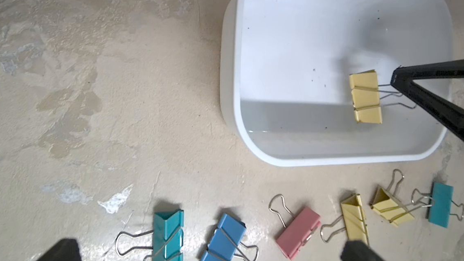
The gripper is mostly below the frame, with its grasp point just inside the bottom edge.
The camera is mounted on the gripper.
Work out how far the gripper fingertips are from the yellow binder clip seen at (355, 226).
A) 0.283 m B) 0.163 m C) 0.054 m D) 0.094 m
A
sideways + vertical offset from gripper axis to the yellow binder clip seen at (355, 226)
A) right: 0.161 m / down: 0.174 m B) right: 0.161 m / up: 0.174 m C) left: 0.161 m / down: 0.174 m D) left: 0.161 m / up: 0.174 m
A
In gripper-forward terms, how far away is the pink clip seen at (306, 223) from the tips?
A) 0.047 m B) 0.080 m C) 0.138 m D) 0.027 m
C
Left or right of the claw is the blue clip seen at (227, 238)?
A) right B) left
A
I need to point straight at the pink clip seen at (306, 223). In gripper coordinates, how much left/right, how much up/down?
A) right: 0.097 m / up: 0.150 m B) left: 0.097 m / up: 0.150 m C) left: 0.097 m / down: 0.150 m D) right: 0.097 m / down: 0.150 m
D
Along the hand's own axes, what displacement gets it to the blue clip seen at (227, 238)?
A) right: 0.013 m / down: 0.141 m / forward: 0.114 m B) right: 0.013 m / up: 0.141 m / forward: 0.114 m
A
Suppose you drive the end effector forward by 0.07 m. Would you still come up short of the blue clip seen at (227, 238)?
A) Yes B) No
A
